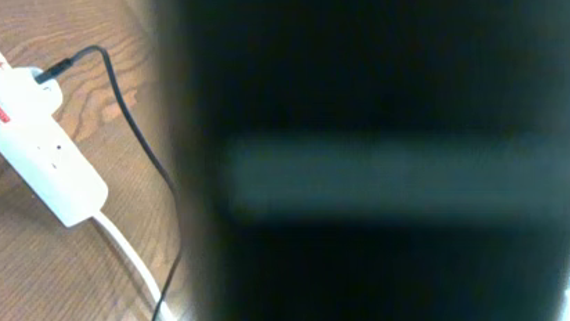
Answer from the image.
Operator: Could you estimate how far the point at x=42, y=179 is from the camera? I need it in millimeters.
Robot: The camera is 454 millimeters from the point at x=42, y=179.
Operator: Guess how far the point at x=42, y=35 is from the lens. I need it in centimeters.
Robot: It's 56.6 centimeters away.
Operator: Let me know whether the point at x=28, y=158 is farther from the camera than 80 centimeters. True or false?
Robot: false
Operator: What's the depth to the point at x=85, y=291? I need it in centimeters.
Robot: I'd say 45.5 centimeters.
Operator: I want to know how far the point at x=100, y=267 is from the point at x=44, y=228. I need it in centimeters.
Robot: Around 6.9 centimeters.
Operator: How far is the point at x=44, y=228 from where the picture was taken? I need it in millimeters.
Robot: That's 448 millimeters.
